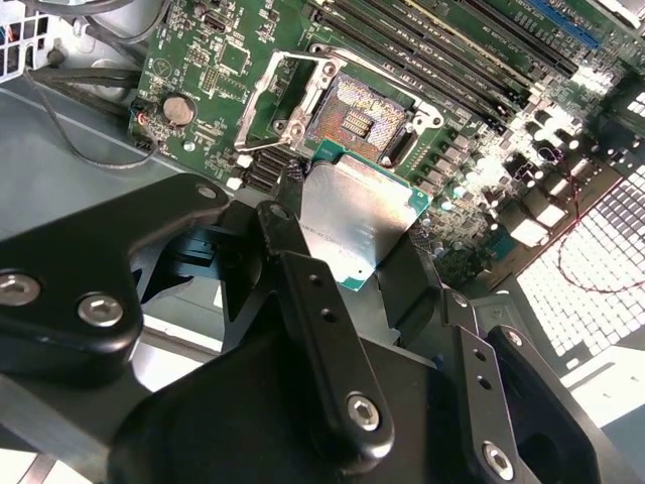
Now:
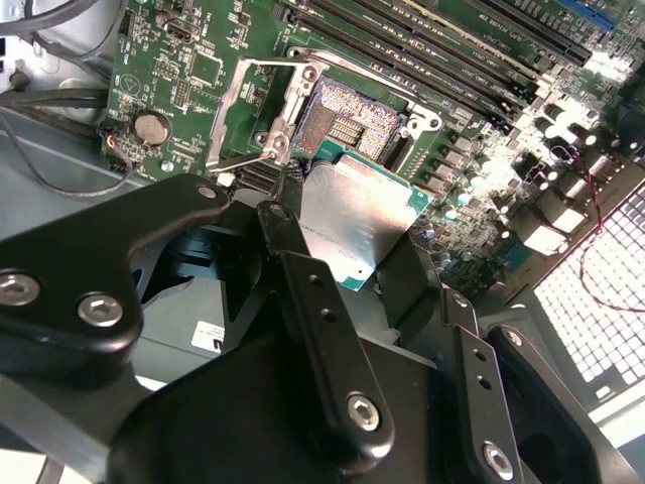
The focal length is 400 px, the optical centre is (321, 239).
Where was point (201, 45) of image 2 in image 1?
[231, 37]
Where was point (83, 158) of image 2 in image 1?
[111, 135]
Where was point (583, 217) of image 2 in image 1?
[563, 213]
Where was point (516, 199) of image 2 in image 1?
[505, 194]
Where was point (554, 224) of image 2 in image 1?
[538, 218]
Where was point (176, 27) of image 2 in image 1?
[212, 19]
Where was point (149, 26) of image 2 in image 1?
[186, 16]
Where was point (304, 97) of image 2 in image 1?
[322, 90]
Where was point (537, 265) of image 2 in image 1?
[521, 256]
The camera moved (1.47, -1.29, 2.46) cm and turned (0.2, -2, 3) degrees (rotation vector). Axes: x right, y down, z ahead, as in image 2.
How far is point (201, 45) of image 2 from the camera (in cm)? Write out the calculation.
Match in image 1: (231, 37)
Lens distortion: small
With the camera's turn undone = (231, 37) rotated by (-0.2, 2, -3) degrees = (235, 45)
Shift in x = 235 - 201 = 34 px
Pixels from centre = 235 - 321 = -86 px
Depth = (focal length × move right - pixels from centre × move ahead) / shift = (400 × 1.47 - (-86) × 2.46) / 34 = (588 - (-211.56)) / 34 = 799.56 / 34 = 23.5 cm
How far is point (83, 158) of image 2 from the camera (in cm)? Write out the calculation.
Match in image 1: (111, 135)
Lens distortion: small
With the camera's turn undone = (111, 135) rotated by (-0.2, 2, -3) degrees = (124, 149)
Shift in x = 124 - 83 = 41 px
Pixels from centre = 124 - 321 = -197 px
Depth = (focal length × move right - pixels from centre × move ahead) / shift = (400 × 1.47 - (-197) × 2.46) / 41 = (588 - (-484.62)) / 41 = 1072.62 / 41 = 26.2 cm
